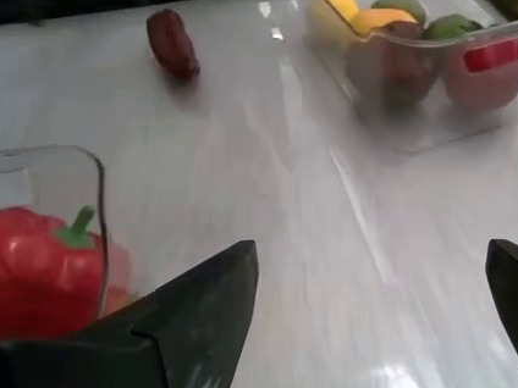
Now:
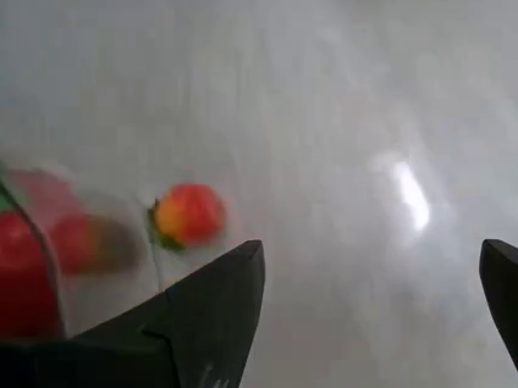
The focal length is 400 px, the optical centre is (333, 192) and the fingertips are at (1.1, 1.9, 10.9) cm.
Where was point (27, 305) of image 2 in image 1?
[70, 326]
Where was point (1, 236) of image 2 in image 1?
[71, 264]
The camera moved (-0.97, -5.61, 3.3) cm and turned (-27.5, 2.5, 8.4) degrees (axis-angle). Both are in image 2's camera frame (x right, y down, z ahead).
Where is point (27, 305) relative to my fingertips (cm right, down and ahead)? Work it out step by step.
Match in image 1: (70, 326)
Lens distortion: small
Without the rotation = (70, 326) rotated by (27.5, -2.5, -8.4) degrees = (70, 167)
Disparity in y = 167 - 305 = -138 px
Pixels from centre = 167 - 192 = -25 px
Depth = (focal length × move down - pixels from centre × move ahead) / disparity = (400 × (-5.61) - (-25) × 3.3) / (-138) = (-2244 - (-82.5)) / (-138) = -2161.5 / (-138) = 15.7 cm
Right of the camera ≈ -12.2 cm
Down from the camera ≈ 4.5 cm
Offset = (right, down, depth) - fingertips = (-12.2, 4.5, 15.7) - (1.1, 1.9, 10.9) = (-13.3, 2.6, 4.8) cm
Is that point where the fingertips would close? no
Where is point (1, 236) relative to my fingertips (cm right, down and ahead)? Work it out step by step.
Match in image 1: (71, 264)
Lens distortion: small
Without the rotation = (71, 264) rotated by (27.5, -2.5, -8.4) degrees = (43, 109)
Disparity in y = 109 - 236 = -127 px
Pixels from centre = 109 - 192 = -83 px
Depth = (focal length × move down - pixels from centre × move ahead) / disparity = (400 × (-5.61) - (-83) × 3.3) / (-127) = (-2244 - (-273.9)) / (-127) = -1970.1 / (-127) = 15.5 cm
Right of the camera ≈ -13.1 cm
Down from the camera ≈ 1.7 cm
Offset = (right, down, depth) - fingertips = (-13.1, 1.7, 15.5) - (1.1, 1.9, 10.9) = (-14.2, -0.2, 4.6) cm
Is that point where the fingertips would close? no
